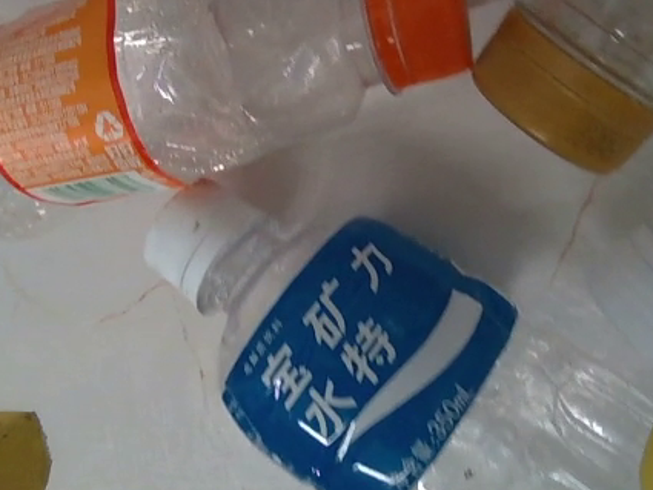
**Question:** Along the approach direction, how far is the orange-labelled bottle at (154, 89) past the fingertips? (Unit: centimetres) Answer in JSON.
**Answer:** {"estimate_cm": 6.1}

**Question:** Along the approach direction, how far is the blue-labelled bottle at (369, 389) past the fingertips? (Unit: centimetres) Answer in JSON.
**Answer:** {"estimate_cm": 3.7}

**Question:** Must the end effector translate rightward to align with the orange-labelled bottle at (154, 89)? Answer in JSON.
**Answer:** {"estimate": false}

